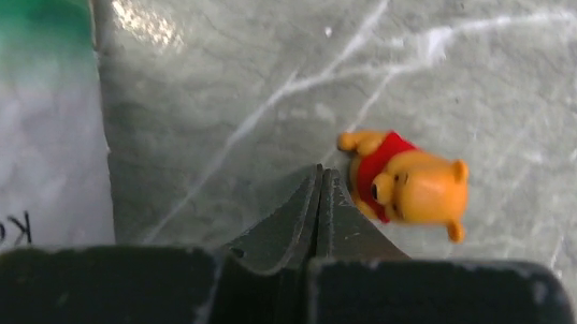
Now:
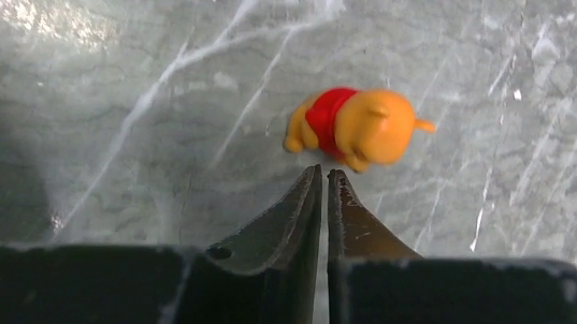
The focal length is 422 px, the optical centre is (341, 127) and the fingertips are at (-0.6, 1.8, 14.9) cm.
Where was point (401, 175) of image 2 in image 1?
[473, 228]
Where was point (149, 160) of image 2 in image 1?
[245, 178]
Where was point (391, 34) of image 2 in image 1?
[485, 87]
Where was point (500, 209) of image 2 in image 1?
[566, 280]
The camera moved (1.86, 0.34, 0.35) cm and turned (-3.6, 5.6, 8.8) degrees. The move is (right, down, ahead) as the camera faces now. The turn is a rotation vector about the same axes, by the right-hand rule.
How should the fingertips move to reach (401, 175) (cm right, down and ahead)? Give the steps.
Same point in image 1: (473, 228)
Lens distortion: small
With the camera's turn undone = (473, 228) rotated by (3.6, -5.6, -8.8) degrees = (439, 181)
Disparity in x = 439 - 401 = 38 px
Pixels from centre = 439 - 341 = 98 px
Depth = (focal length * move right - pixels from centre * move ahead) / disparity = (422 * 1.86 - 98 * 0.35) / 38 = (784.92 - 34.3) / 38 = 750.62 / 38 = 19.8 cm
Right of the camera = (x - centre x) * depth / focal length = (401 - 341) * 19.8 / 422 = 2.8 cm
Down from the camera = (y - centre y) * depth / focal length = (175 - 127) * 19.8 / 422 = 2.3 cm
From the fingertips = (right, down, depth) - fingertips = (2.8, 2.3, 19.8) - (-0.6, 1.8, 14.9) = (3.4, 0.5, 4.9) cm
Would closing now pinch that exact spot? no
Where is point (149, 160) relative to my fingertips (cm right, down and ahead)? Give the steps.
Same point in image 1: (245, 178)
Lens distortion: small
With the camera's turn undone = (245, 178) rotated by (3.6, -5.6, -8.8) degrees = (209, 170)
Disparity in x = 209 - 149 = 60 px
Pixels from centre = 209 - 341 = -132 px
Depth = (focal length * move right - pixels from centre * move ahead) / disparity = (422 * 1.86 - (-132) * 0.35) / 60 = (784.92 - (-46.2)) / 60 = 831.12 / 60 = 13.9 cm
Right of the camera = (x - centre x) * depth / focal length = (149 - 341) * 13.9 / 422 = -6.3 cm
Down from the camera = (y - centre y) * depth / focal length = (160 - 127) * 13.9 / 422 = 1.1 cm
From the fingertips = (right, down, depth) - fingertips = (-6.3, 1.1, 13.9) - (-0.6, 1.8, 14.9) = (-5.7, -0.7, -1.0) cm
Would closing now pinch that exact spot? no
